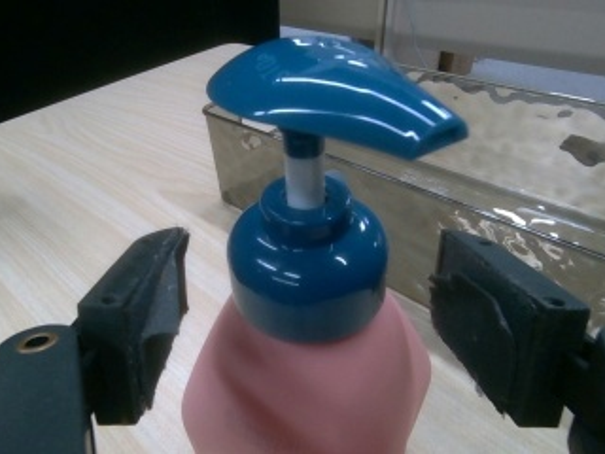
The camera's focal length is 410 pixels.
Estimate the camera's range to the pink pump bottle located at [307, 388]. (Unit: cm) 9.5 cm
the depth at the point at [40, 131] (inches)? 17.2 in
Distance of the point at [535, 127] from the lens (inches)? 11.7 in
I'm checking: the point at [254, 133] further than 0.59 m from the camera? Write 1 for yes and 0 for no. 0
